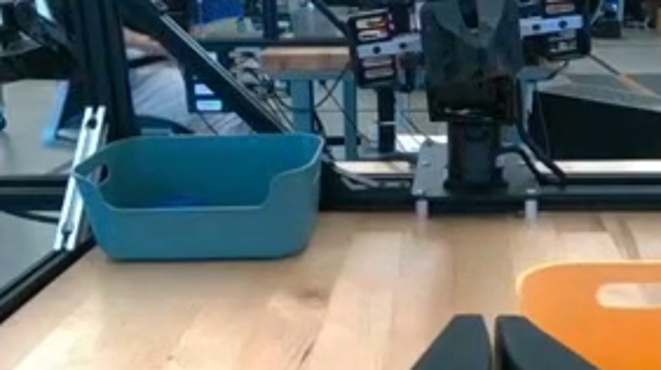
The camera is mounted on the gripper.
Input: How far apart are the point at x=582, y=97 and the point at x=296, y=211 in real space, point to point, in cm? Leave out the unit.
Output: 242
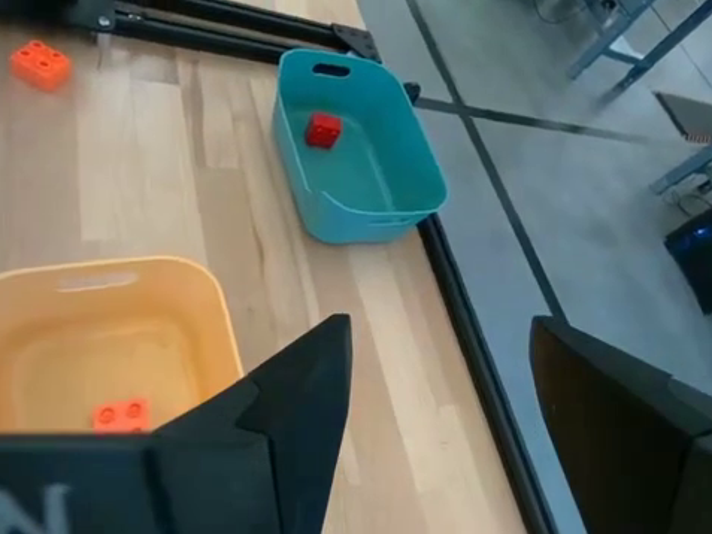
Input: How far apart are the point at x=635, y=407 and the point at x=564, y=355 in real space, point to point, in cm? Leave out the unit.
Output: 2
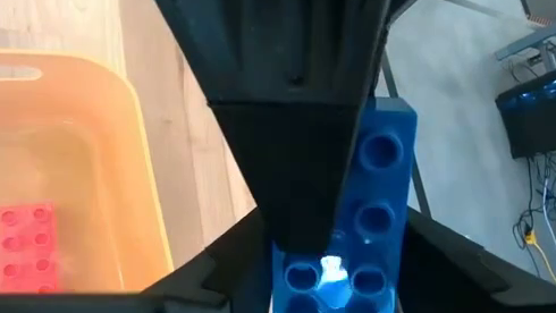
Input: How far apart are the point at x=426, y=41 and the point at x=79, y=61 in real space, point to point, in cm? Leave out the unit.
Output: 243
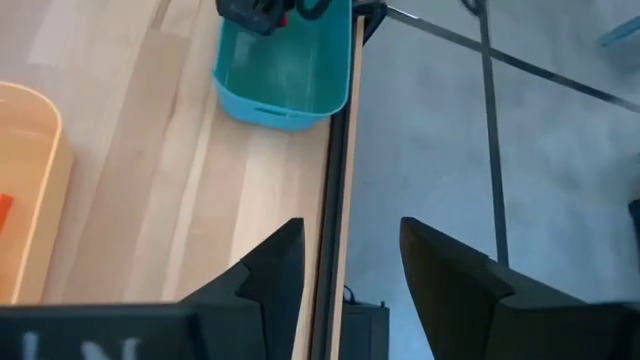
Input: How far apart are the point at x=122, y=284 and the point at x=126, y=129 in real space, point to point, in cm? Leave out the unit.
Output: 16
